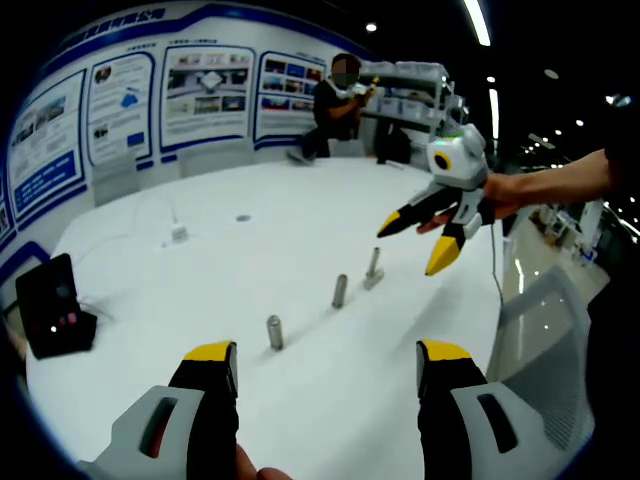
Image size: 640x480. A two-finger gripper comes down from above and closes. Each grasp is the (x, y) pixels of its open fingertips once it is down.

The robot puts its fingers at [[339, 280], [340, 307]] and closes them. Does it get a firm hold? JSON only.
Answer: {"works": true}

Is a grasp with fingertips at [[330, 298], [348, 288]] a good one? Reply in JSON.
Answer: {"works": true}

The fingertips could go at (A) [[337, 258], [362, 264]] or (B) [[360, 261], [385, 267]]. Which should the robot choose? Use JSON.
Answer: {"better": "B", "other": "misses"}

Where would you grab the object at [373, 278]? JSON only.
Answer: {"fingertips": [[359, 265], [386, 264]]}

